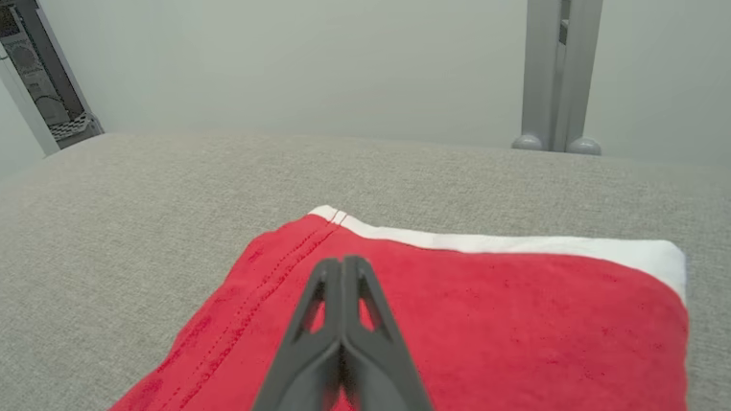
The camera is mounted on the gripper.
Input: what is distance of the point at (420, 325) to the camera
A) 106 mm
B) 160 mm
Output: B
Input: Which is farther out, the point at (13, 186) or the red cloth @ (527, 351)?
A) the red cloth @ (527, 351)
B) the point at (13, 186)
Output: B
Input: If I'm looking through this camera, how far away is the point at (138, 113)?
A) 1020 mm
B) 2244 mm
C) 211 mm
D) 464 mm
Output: A
